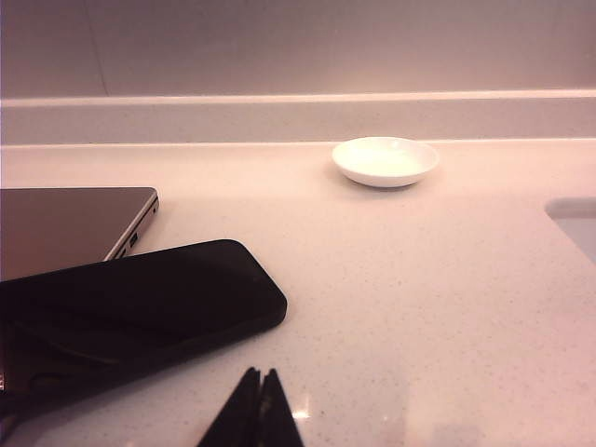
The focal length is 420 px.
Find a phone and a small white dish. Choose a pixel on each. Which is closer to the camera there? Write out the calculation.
Phone: at (131, 302), depth ~ 22.9 cm
Small white dish: at (386, 161), depth ~ 43.5 cm
Depths: 22.9 < 43.5
Closer: phone
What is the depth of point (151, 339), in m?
0.213
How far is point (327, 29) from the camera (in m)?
0.457
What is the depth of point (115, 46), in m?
0.469
